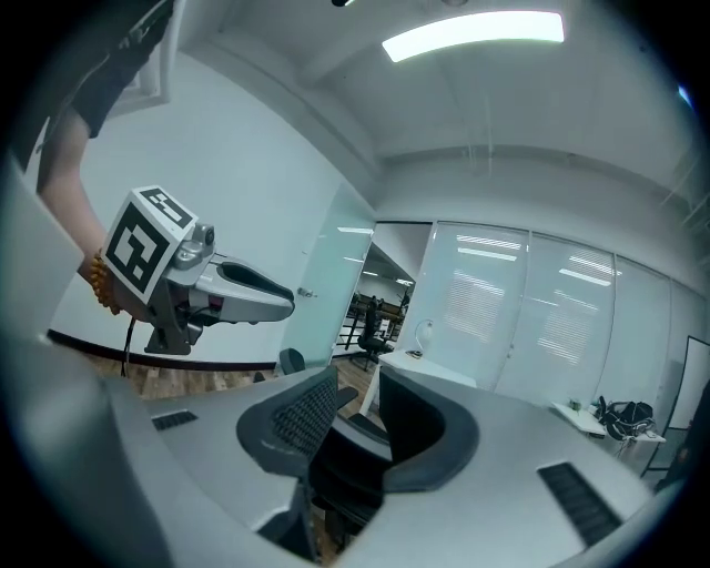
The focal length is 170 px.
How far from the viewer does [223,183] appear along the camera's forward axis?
106.4 cm

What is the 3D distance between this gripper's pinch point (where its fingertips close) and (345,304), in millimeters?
2266

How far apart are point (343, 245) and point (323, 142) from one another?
1.36 meters

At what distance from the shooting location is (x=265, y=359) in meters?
1.64

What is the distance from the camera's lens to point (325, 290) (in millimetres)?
2050

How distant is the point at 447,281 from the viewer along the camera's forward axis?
1.67m

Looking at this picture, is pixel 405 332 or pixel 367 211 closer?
pixel 405 332

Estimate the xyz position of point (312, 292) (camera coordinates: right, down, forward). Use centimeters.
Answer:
(-50.7, 10.3, 188.0)

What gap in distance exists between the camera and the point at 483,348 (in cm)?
128.9

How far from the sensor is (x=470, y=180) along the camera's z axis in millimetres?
1675

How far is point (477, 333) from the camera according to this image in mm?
1358

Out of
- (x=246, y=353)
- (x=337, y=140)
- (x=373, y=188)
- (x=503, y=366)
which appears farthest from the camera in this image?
(x=373, y=188)

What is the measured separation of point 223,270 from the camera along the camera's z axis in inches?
6.51

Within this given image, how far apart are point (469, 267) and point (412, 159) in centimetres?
197.0

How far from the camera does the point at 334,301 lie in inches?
86.29

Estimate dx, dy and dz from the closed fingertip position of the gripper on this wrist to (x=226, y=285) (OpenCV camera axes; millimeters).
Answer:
(-116, -51, 30)

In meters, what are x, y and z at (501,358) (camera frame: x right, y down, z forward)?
(1.312, 0.683, 1.156)

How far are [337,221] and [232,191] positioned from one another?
1179 millimetres

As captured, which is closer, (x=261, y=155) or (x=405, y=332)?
(x=261, y=155)

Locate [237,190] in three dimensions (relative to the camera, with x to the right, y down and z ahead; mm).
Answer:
(-1026, -806, 1163)

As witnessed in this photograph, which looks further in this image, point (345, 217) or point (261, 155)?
point (345, 217)

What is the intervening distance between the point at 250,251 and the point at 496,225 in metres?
2.47

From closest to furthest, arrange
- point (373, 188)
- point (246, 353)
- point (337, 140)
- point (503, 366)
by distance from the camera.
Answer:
point (503, 366) < point (246, 353) < point (337, 140) < point (373, 188)

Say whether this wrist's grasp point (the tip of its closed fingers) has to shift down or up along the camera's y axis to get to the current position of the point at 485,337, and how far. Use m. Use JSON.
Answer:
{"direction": "down", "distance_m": 0.457}

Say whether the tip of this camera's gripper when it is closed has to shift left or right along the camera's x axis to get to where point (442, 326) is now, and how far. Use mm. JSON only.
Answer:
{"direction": "right", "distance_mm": 885}

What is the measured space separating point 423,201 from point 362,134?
1345 mm

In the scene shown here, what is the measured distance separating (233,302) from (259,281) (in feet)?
0.21
